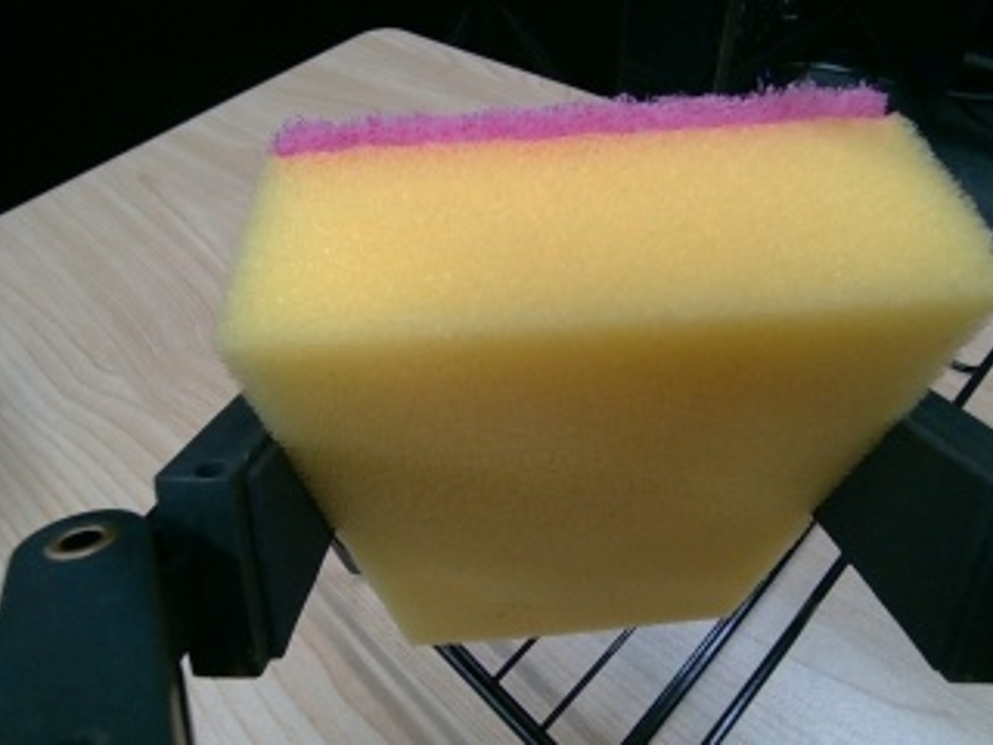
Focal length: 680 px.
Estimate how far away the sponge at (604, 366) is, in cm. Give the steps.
Physical size ≈ 5.9 cm
Edge pixels: (246, 390), (961, 344)
Apparent size = √((961 − 246)² + (390 − 344)²) = 716 px
Distance = focal length × physical size ÷ apparent size = 680 × 5.9 ÷ 716 = 5.6 cm
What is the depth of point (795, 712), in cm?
20.2
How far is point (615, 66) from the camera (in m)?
1.539
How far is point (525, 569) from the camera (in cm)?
9.5
